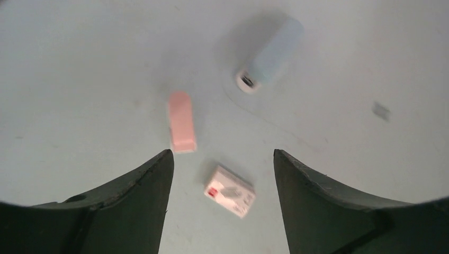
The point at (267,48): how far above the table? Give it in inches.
2.0 in.
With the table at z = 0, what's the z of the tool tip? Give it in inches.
4.8 in.
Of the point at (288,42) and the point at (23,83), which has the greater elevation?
The point at (288,42).
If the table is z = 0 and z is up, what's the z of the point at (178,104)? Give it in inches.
1.2 in.
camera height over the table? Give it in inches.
10.6 in.
